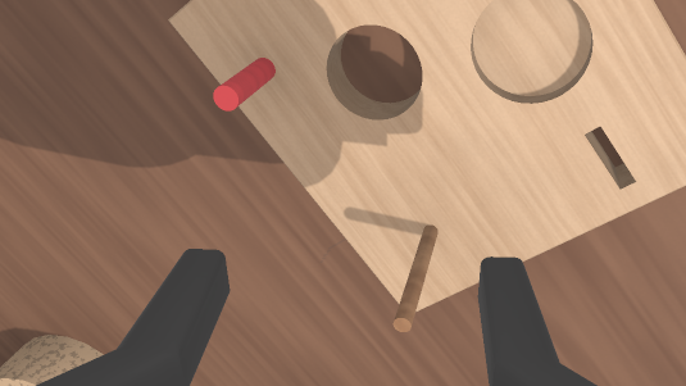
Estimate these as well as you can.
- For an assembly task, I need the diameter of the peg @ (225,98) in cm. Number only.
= 0.6
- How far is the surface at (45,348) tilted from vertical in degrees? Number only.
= 0
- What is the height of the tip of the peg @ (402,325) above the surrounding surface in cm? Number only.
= 4.1
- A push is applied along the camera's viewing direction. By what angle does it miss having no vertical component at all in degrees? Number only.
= 57
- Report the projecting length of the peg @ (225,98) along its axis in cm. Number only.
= 2.3
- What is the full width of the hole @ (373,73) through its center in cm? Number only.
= 2.5
